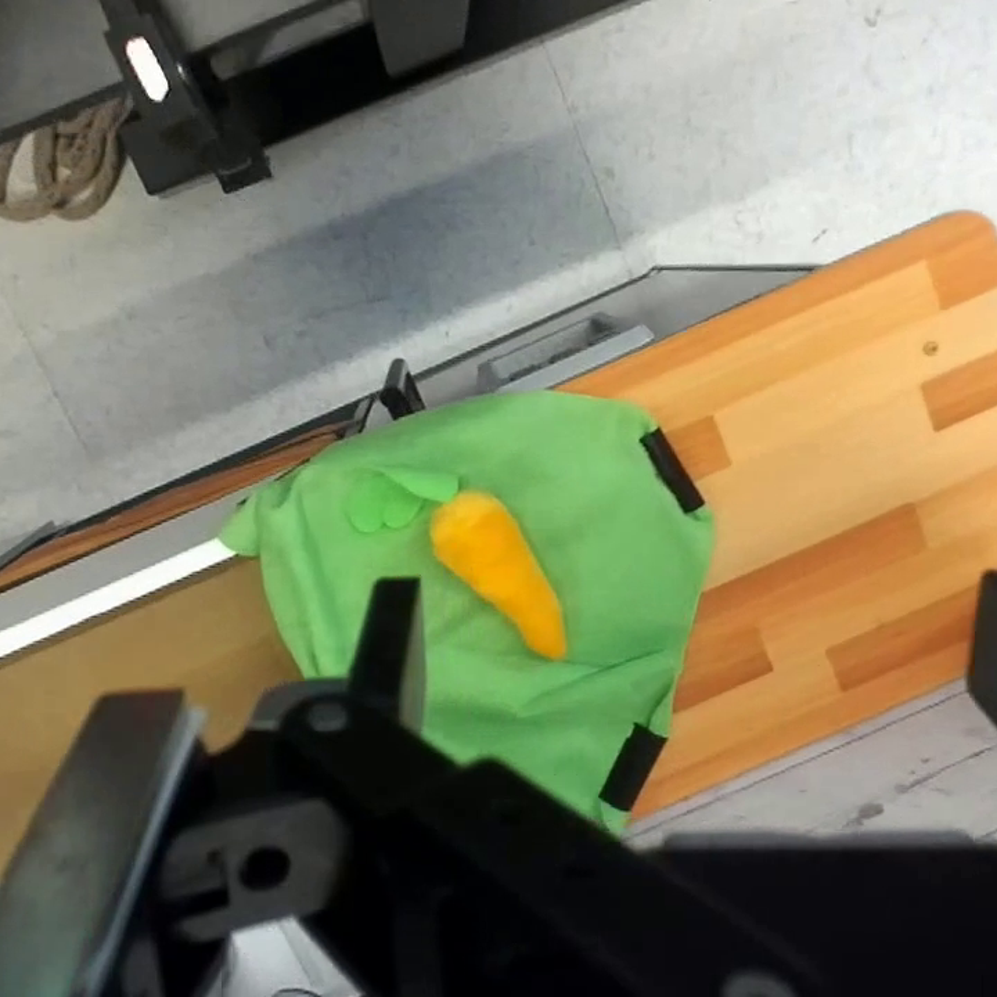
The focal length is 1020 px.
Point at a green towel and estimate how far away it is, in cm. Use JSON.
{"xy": [601, 477], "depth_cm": 54.1}
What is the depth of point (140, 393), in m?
1.09
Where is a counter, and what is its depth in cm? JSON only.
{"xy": [864, 472], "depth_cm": 55.4}
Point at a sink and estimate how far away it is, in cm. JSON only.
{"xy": [21, 722], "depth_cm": 64.6}
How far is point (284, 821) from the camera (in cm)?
10.2
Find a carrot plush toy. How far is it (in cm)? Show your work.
Position in the image: (497, 572)
Opposite edges: (442, 504), (564, 625)
Apparent span = sqrt((564 - 442)**2 + (625 - 504)**2) = 172 px
True span ~ 9.4 cm
Distance = focal length * true span / apparent span = 1020 * 9.4 / 172 = 55.7 cm
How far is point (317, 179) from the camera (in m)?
1.05
